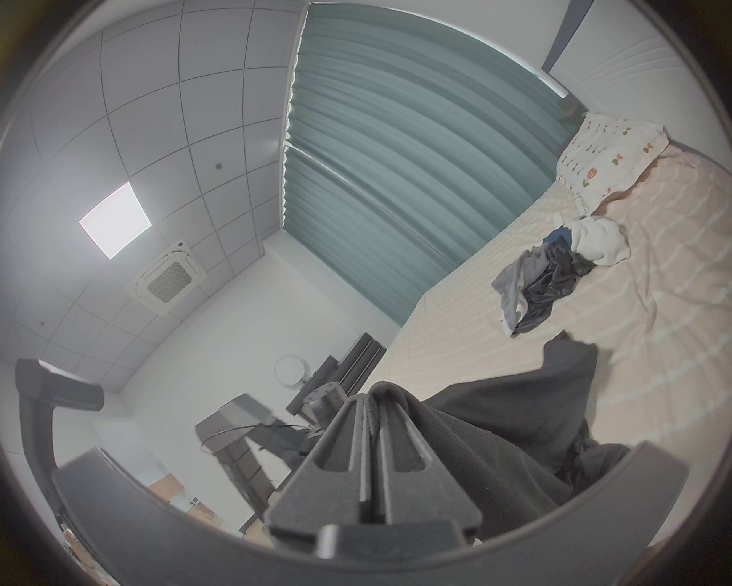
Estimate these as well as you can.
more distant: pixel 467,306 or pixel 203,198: pixel 203,198
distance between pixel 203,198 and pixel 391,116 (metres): 2.1
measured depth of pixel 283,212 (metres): 3.1
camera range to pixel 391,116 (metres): 1.3
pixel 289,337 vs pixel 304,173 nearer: pixel 304,173
